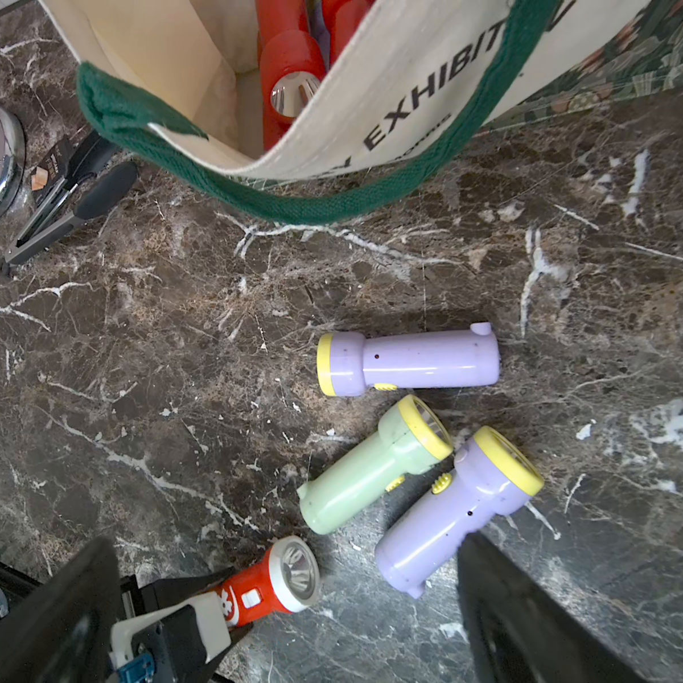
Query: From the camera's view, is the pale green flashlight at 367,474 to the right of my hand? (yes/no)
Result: Yes.
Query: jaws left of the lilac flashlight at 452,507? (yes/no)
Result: Yes.
